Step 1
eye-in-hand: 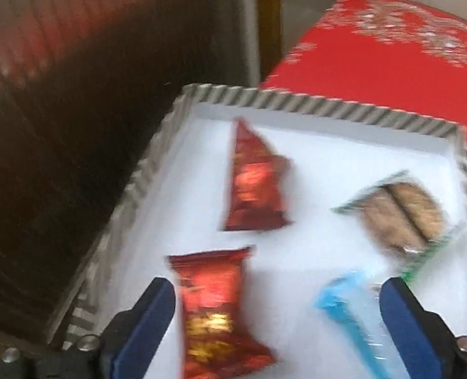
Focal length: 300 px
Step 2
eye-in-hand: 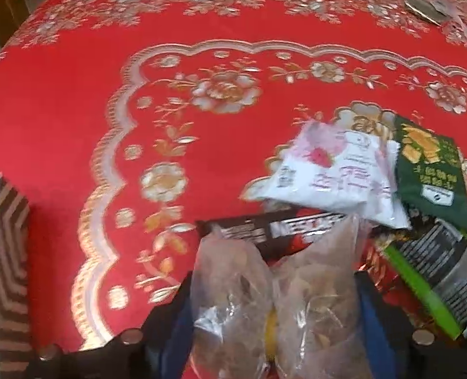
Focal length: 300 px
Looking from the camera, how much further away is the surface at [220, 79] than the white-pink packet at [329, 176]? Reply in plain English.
It's 7.2 centimeters deeper.
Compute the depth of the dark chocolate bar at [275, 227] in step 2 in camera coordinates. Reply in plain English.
Roughly 13.4 centimeters.
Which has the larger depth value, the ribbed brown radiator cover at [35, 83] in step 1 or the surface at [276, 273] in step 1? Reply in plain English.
The ribbed brown radiator cover at [35, 83] in step 1 is farther.
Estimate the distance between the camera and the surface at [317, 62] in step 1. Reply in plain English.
That's 30.8 centimeters.
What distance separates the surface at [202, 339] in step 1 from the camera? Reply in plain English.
The depth is 13.6 centimeters.
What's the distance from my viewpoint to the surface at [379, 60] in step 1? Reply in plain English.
30.7 centimeters from the camera.
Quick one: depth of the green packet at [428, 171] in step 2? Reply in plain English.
That's 15.6 centimeters.
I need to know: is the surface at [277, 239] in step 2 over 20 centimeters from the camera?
No.
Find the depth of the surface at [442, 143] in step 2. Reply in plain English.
Roughly 17.7 centimeters from the viewpoint.
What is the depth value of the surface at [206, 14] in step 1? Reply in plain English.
Around 50.1 centimeters.
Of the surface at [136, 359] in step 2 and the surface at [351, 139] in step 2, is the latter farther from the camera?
Yes.
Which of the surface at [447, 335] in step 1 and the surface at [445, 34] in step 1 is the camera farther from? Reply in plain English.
The surface at [445, 34] in step 1 is further away.
